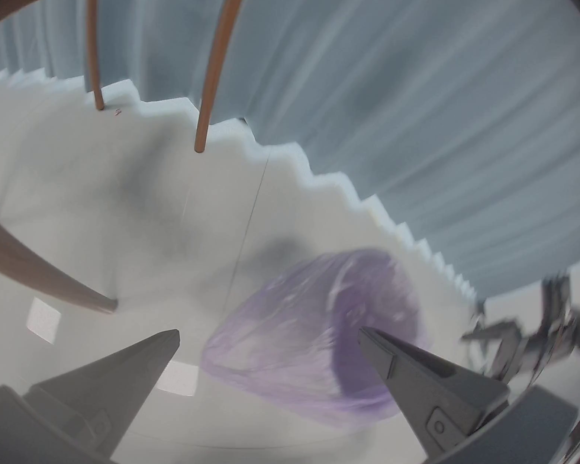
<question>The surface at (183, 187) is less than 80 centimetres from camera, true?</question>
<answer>Yes.</answer>
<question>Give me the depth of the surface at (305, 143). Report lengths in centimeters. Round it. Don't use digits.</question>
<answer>Sixty-one centimetres.</answer>
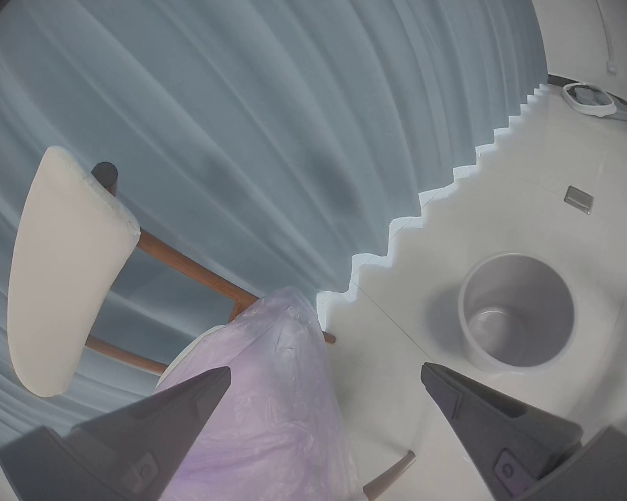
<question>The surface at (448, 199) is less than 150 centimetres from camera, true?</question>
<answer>Yes.</answer>
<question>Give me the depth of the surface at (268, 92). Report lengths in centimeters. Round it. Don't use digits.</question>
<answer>Thirty-seven centimetres.</answer>
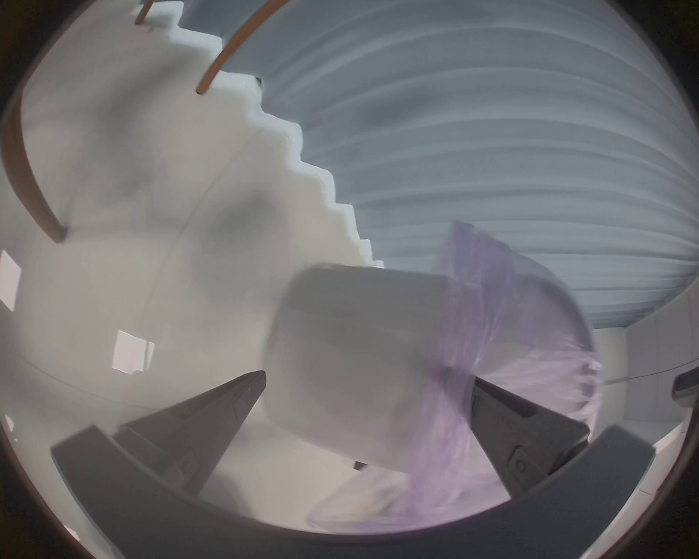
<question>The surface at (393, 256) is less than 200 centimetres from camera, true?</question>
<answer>Yes.</answer>
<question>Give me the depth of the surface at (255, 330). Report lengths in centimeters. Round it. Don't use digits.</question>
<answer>Forty-five centimetres.</answer>
